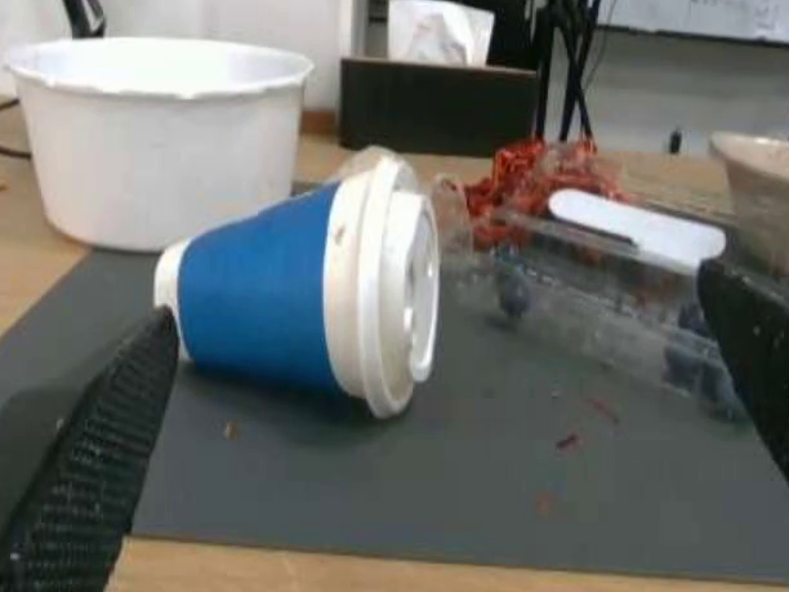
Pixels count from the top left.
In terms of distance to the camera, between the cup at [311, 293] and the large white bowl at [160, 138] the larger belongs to the large white bowl.
